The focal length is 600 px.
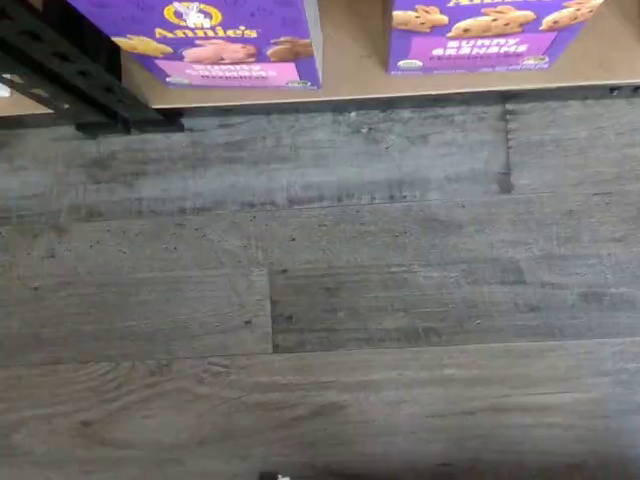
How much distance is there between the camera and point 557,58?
0.52 metres

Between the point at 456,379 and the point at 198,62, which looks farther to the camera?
the point at 456,379

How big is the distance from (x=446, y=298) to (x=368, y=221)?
0.347 feet

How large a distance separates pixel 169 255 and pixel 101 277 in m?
0.07

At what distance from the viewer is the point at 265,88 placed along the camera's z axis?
52.2 cm

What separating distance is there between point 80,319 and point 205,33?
1.123 feet

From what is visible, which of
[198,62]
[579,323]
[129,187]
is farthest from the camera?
[129,187]

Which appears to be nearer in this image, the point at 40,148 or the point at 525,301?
the point at 525,301

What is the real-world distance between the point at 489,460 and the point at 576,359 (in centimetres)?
12.5

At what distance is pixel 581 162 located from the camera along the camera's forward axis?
0.58 metres

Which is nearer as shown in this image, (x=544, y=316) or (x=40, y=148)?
(x=544, y=316)

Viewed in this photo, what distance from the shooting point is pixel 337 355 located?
0.58 m

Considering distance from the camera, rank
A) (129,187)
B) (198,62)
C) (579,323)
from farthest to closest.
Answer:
(129,187) → (579,323) → (198,62)

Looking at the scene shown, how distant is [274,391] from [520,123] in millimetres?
353

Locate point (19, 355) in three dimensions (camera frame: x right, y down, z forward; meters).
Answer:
(-0.309, 0.105, 0.607)

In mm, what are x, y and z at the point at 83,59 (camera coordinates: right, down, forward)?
(-168, -131, 416)

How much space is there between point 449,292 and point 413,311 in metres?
0.04

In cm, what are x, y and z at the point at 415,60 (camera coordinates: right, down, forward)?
(7.0, -15.4, 49.1)

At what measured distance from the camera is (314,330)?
58.8 centimetres

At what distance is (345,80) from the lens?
0.53 m

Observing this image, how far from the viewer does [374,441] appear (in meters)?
0.58

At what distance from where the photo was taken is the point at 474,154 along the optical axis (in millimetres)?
588

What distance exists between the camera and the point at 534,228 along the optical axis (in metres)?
0.58
